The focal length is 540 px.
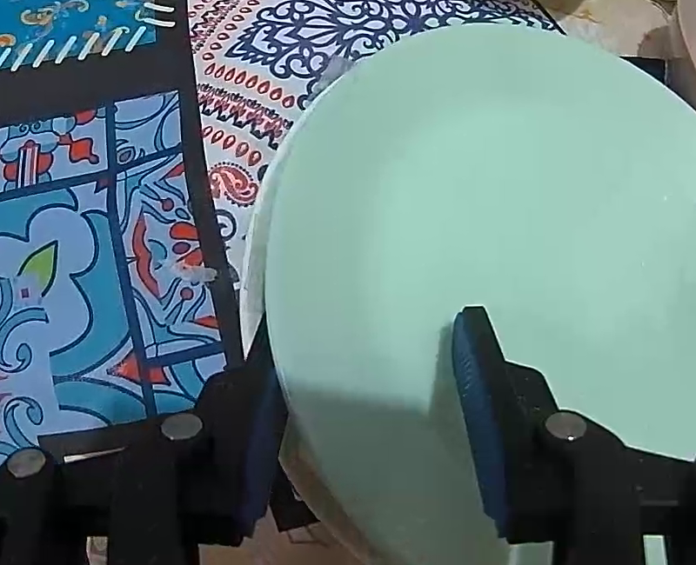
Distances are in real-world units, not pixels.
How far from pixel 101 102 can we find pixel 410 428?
15.1cm

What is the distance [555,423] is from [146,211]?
0.134 meters

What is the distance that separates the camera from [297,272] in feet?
0.381

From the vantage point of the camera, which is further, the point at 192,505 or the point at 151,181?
the point at 151,181

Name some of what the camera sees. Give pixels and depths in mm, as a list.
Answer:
- light green plate [518, 255]: 139 mm

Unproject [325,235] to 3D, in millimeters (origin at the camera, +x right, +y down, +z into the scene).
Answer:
(-5, -11, 122)

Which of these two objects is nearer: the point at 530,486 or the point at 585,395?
the point at 530,486

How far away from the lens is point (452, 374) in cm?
12.0

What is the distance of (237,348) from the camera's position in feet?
0.501

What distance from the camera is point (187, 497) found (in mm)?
72

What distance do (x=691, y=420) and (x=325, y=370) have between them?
10.6 centimetres

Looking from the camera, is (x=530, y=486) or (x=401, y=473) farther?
(x=401, y=473)

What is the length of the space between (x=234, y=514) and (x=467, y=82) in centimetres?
13.0

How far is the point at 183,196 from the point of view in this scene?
161 mm

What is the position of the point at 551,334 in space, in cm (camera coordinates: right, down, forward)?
(5.3, 1.5, 13.4)

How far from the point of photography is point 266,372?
98 millimetres

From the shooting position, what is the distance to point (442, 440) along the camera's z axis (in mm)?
111

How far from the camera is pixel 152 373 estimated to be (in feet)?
0.490
